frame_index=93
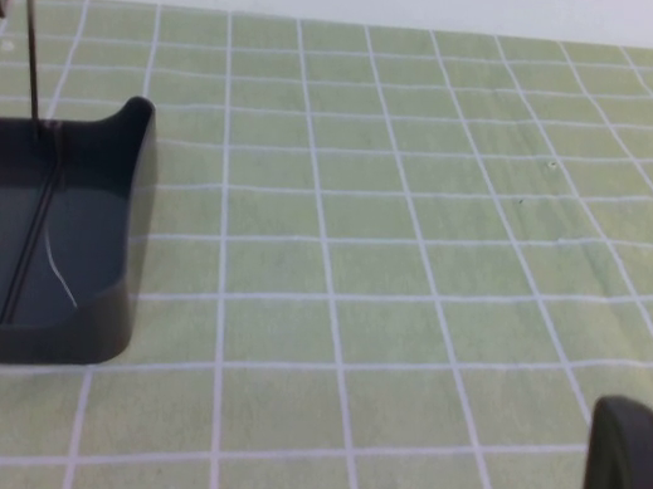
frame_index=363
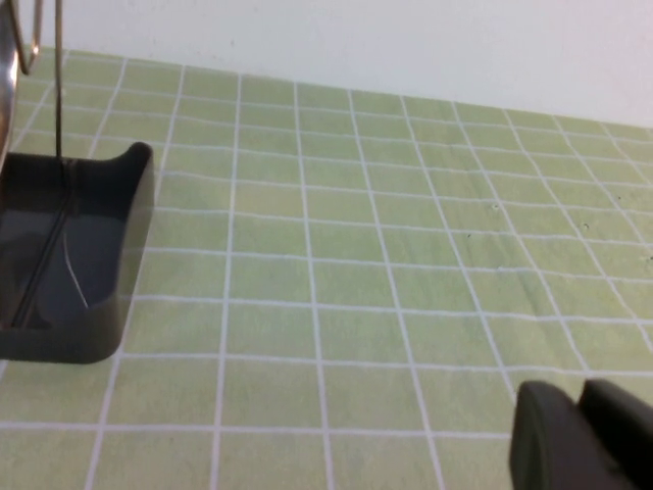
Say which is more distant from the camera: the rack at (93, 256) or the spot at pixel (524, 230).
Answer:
the spot at pixel (524, 230)
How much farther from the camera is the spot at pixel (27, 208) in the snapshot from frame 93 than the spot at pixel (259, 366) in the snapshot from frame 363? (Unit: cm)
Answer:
8.0 cm
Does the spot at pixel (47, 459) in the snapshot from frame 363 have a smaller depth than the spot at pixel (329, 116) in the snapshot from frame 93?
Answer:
yes
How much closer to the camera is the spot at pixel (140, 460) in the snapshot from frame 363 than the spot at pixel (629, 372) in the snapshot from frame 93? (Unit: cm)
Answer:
9.7 cm
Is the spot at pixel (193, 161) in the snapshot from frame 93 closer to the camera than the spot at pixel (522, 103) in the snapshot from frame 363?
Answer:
yes
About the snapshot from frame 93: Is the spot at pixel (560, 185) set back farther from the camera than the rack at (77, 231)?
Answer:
yes
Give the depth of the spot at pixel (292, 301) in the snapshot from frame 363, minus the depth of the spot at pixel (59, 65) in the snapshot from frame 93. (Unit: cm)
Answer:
-15.5 cm
